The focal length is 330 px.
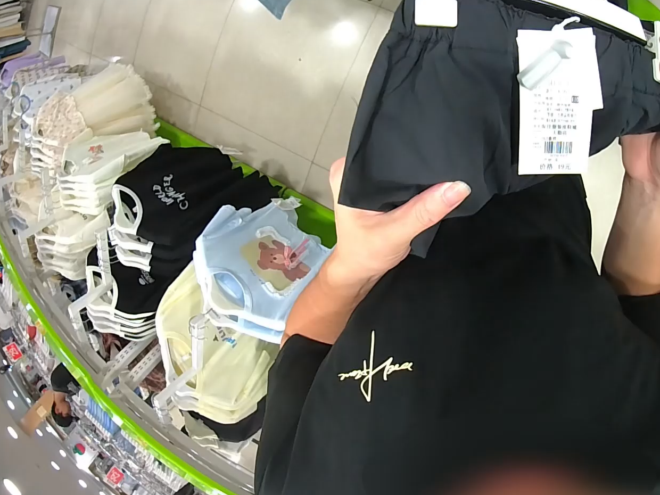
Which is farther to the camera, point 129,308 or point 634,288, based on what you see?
point 129,308

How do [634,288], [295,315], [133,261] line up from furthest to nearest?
[133,261] → [295,315] → [634,288]

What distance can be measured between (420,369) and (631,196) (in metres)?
0.26

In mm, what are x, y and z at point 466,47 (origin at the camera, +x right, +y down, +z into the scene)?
(75, -117, 153)

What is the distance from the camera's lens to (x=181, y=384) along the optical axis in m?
0.78

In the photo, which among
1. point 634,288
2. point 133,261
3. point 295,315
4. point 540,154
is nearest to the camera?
point 540,154

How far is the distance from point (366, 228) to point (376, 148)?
0.06 metres

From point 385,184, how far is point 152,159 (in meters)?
1.10

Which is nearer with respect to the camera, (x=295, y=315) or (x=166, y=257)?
(x=295, y=315)

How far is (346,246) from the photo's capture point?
0.860 feet

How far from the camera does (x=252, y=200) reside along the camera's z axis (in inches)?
44.45

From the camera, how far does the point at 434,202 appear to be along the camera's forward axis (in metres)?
0.21

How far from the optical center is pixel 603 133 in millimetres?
158

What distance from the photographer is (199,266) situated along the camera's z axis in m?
0.84

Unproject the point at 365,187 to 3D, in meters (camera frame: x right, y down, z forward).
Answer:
(0.022, -0.038, 0.206)

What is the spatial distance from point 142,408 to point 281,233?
0.77 meters

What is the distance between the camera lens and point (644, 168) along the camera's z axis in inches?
6.87

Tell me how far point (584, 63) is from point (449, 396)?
0.25 meters

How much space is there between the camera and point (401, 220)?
21.6 cm

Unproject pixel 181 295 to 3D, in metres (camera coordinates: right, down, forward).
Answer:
(-0.429, 0.140, 0.865)

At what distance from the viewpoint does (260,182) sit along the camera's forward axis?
48.71 inches

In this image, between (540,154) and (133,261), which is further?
(133,261)

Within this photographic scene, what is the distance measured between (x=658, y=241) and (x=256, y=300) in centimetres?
85.1
